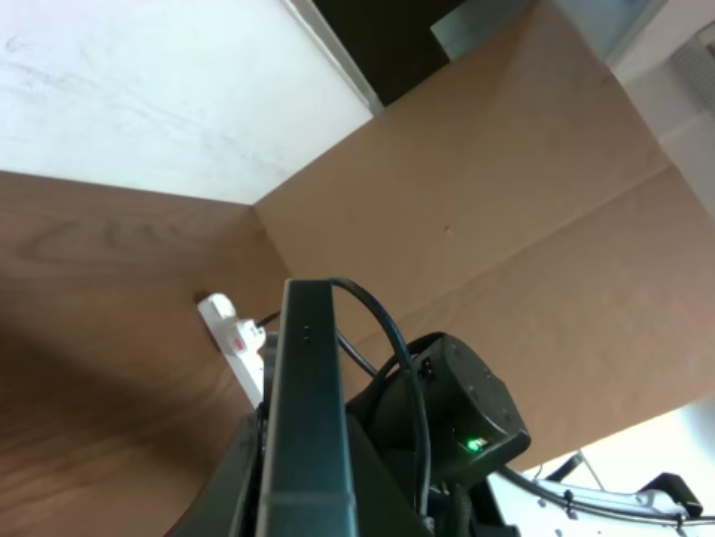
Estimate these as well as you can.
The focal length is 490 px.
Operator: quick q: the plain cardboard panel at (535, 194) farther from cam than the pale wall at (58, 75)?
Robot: Yes.
